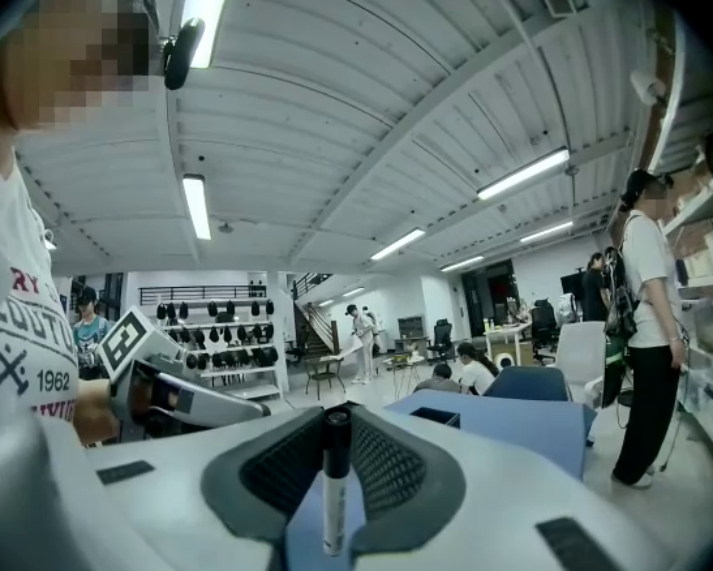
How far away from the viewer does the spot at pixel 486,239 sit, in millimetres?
4467 mm.
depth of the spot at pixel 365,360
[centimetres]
378.2 cm.
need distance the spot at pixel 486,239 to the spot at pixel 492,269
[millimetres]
934 mm.
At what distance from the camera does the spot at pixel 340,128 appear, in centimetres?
159.1 cm.
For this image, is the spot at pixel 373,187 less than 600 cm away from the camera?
Yes.
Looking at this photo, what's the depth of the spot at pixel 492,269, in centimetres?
488.7 cm.
